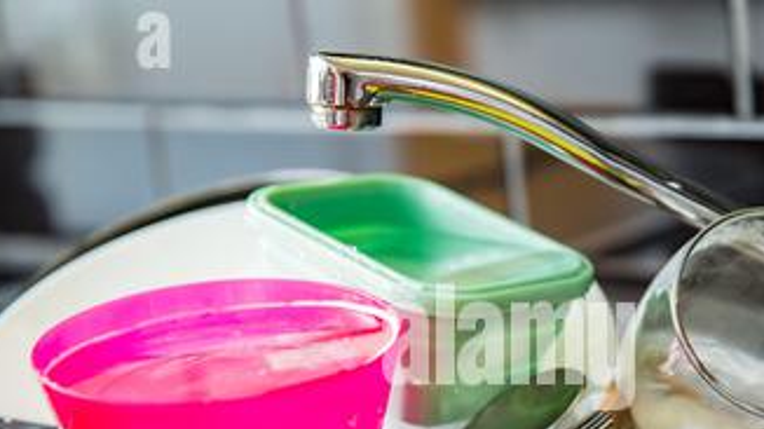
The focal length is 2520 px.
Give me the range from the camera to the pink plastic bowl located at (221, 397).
I'd estimate 30.9 inches.
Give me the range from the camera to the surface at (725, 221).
I'd estimate 33.0 inches.
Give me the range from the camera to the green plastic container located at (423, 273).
I'd estimate 37.4 inches.
